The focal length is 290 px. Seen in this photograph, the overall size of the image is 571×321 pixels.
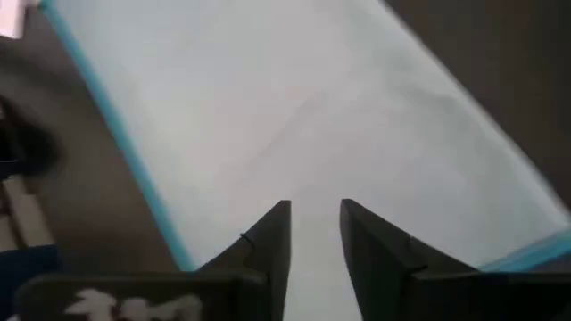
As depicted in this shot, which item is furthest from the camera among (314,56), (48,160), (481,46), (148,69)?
(48,160)

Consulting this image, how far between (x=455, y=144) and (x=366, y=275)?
0.090 meters

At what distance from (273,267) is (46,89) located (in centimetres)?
28.0

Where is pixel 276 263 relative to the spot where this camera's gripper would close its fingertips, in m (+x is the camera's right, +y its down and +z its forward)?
(-0.013, 0.004, -0.046)

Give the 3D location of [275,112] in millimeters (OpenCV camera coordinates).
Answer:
(-7, -29, 167)

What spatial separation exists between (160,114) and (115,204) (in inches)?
3.05

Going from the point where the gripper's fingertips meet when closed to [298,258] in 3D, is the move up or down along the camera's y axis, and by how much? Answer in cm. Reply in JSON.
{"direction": "down", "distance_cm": 3.6}

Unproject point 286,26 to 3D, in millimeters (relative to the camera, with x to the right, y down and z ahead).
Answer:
(0, -78, 164)

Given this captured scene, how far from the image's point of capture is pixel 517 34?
12.7cm

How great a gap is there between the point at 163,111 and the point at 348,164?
5.10 inches

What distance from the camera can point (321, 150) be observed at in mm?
158

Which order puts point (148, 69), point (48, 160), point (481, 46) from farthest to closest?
point (48, 160)
point (148, 69)
point (481, 46)

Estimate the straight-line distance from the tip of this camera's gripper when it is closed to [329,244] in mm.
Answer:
56

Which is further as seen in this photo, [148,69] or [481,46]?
[148,69]

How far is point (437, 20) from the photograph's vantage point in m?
0.138

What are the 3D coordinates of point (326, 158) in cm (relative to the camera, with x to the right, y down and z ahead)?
(2.1, -0.2, 15.7)

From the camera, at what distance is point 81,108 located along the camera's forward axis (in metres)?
0.225

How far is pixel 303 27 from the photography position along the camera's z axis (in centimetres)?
16.1

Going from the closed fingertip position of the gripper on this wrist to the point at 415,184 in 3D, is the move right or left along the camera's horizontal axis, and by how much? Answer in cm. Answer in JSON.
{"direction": "right", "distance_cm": 5.3}

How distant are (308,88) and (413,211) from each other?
0.085 metres

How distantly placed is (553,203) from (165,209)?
8.30 inches

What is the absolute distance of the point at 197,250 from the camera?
0.612ft

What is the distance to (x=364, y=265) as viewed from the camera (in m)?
0.079

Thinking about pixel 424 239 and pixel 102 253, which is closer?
pixel 424 239

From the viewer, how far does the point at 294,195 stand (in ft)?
0.536

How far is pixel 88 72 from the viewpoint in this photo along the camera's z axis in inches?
8.73

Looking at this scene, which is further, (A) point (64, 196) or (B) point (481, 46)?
(A) point (64, 196)
